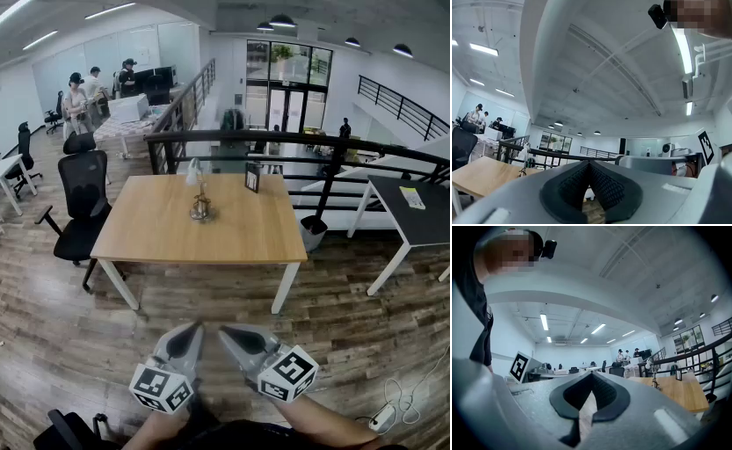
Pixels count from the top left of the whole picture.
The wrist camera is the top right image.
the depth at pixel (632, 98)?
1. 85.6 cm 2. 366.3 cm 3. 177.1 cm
2. 366.3 cm
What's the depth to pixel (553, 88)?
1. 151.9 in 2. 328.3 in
1. 151.9 in
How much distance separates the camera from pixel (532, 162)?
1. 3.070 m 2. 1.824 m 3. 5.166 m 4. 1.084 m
4. 1.084 m
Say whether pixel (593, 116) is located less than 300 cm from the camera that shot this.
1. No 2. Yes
1. No
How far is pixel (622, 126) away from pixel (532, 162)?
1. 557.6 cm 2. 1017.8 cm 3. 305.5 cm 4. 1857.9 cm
1. 557.6 cm
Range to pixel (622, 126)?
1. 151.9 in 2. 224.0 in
2. 224.0 in
